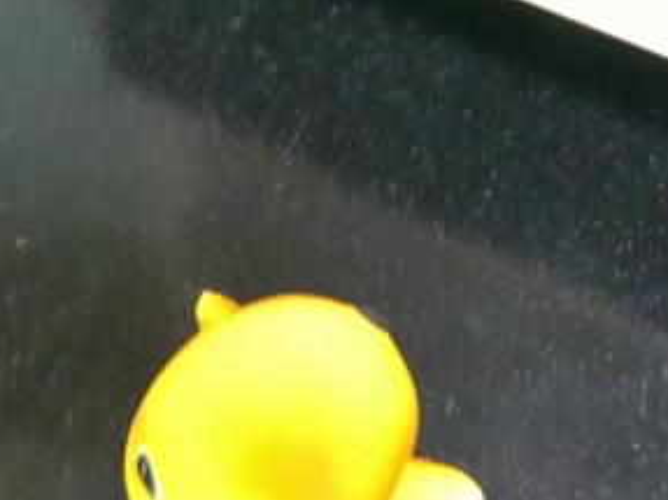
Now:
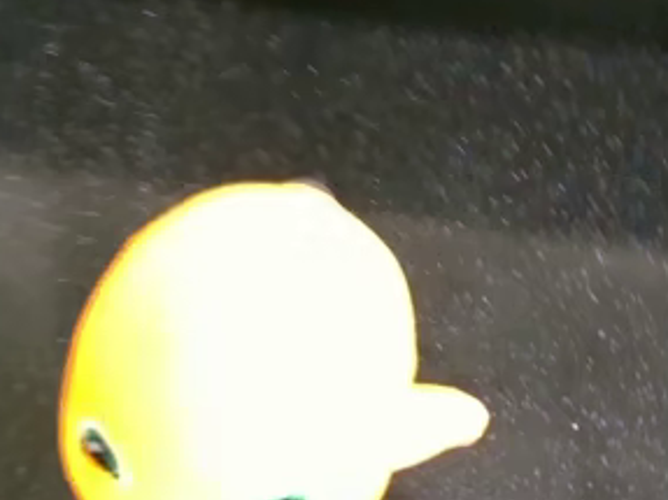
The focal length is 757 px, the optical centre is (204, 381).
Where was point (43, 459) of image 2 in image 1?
[121, 403]
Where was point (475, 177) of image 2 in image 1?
[580, 264]
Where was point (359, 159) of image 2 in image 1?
[479, 215]
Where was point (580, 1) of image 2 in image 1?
out of view
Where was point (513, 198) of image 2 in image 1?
[607, 295]
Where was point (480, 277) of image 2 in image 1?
[547, 360]
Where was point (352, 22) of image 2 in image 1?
[523, 73]
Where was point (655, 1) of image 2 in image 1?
out of view
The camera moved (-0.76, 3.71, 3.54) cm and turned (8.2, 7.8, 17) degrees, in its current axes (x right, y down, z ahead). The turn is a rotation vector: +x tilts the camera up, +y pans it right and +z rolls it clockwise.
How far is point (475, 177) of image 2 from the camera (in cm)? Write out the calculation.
Same point in image 1: (580, 264)
Lens distortion: small
Corrected for the turn = (580, 264) rotated by (-8.2, -7.8, -17) degrees = (423, 293)
Shift in y = 293 - 177 = 116 px
Pixels from centre = 293 - 381 = -88 px
Depth = (focal length * move down - pixels from centre * move ahead) / shift = (757 * 3.71 - (-88) * 3.54) / 116 = (2808.47 - (-311.52)) / 116 = 3119.99 / 116 = 26.9 cm
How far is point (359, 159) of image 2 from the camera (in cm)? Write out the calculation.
Same point in image 1: (479, 215)
Lens distortion: small
Corrected for the turn = (479, 215) rotated by (-8.2, -7.8, -17) degrees = (322, 275)
Shift in y = 275 - 159 = 116 px
Pixels from centre = 275 - 381 = -106 px
Depth = (focal length * move down - pixels from centre * move ahead) / shift = (757 * 3.71 - (-106) * 3.54) / 116 = (2808.47 - (-375.24)) / 116 = 3183.71 / 116 = 27.4 cm
